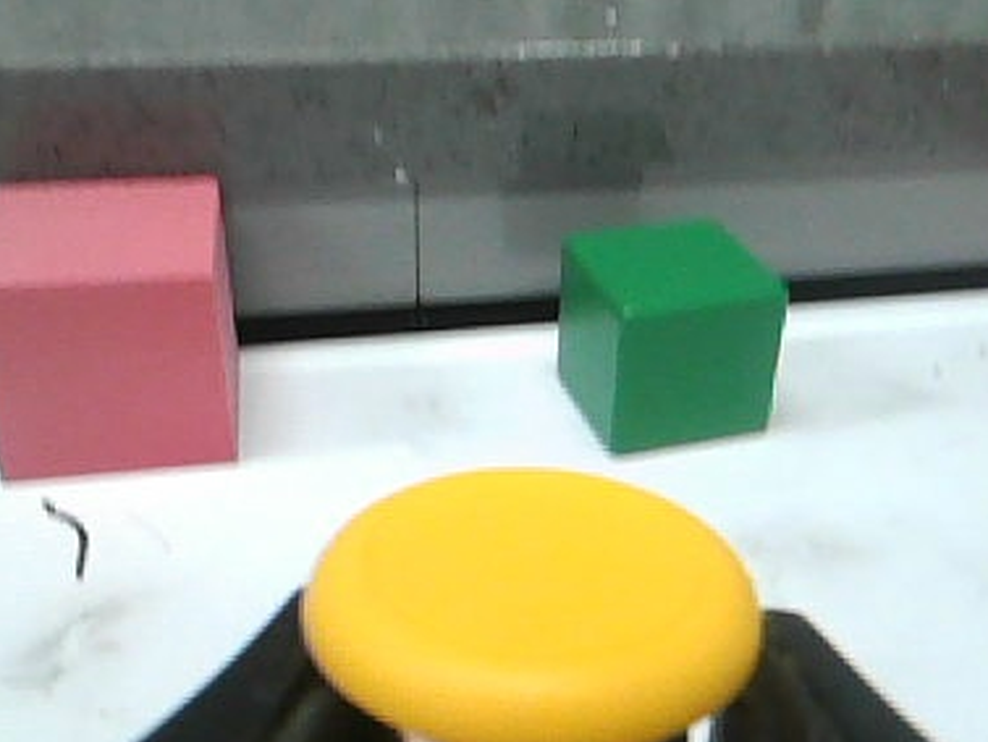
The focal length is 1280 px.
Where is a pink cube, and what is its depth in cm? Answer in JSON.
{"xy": [93, 284], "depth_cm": 30.9}
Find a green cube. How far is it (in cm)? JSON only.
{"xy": [674, 310], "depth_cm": 33.4}
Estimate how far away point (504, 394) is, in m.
0.383
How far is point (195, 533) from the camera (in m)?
0.322
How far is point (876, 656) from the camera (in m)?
0.295
